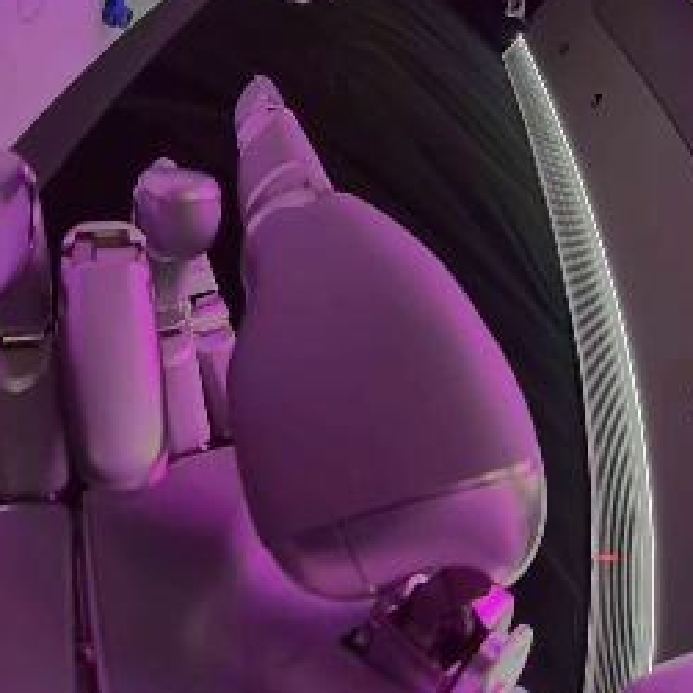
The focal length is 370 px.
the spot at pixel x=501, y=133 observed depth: 6.4 ft
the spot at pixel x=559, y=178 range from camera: 6.9 ft
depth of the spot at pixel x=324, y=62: 3.6 ft
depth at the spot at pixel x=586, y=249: 6.0 ft
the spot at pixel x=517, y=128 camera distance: 7.2 ft
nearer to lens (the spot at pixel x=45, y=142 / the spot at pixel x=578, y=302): the spot at pixel x=45, y=142
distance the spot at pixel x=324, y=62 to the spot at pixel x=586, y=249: 5.3 ft
